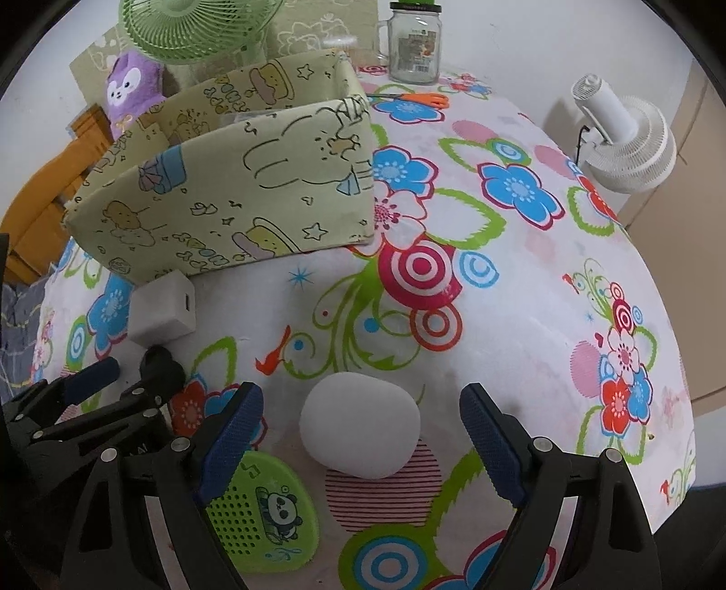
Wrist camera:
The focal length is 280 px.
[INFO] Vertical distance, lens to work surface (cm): 14
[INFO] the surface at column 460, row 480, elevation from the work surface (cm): 0
